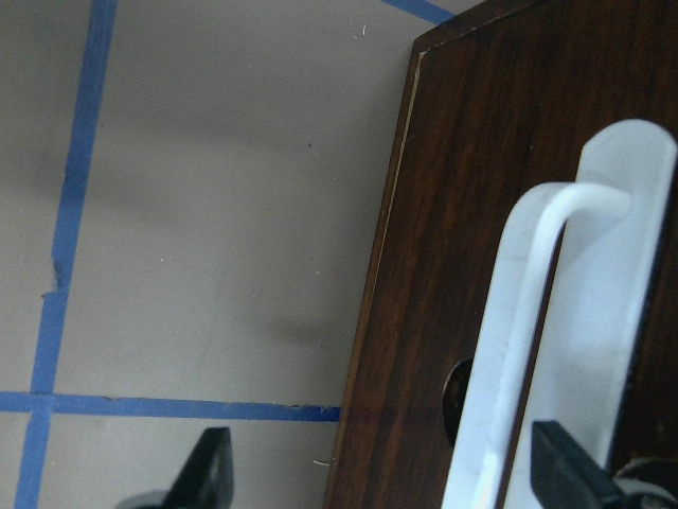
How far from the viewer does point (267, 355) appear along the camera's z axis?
277mm

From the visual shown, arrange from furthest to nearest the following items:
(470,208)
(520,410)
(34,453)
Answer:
(34,453) → (470,208) → (520,410)

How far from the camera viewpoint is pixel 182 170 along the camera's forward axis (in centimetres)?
24.6

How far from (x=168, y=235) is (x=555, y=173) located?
0.18 metres

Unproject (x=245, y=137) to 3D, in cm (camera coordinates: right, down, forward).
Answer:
(-5.2, -6.0, 25.6)

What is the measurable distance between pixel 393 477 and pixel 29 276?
7.75 inches

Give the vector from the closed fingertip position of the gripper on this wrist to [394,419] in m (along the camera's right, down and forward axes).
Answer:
(0.014, 0.023, 0.084)

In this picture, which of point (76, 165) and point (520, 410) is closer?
point (520, 410)

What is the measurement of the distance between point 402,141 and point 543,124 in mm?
108

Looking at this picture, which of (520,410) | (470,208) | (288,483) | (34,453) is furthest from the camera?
(288,483)

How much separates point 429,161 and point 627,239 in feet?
0.42

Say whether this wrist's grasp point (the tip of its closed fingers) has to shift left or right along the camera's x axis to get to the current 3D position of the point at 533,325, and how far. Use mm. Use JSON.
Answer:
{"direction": "right", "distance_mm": 38}

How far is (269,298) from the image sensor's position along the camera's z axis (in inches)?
10.74

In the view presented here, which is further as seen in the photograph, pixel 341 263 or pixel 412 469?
pixel 341 263

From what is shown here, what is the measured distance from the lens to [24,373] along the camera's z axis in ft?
0.76

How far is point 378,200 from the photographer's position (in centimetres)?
29.1

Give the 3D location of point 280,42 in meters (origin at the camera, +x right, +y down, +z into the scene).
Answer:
(-0.034, -0.109, 0.256)

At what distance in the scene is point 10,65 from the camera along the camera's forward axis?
21.3 cm

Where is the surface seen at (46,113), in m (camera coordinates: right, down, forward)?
(-0.135, -0.062, 0.221)

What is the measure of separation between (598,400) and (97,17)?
9.89 inches

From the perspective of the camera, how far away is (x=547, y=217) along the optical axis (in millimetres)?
126

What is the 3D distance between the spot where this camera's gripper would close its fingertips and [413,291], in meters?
0.10

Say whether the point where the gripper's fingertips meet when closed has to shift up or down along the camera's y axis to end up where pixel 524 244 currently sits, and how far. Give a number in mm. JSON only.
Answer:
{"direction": "up", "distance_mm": 62}

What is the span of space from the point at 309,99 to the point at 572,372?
191mm

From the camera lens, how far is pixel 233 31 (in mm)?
246

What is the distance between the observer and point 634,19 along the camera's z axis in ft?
0.50
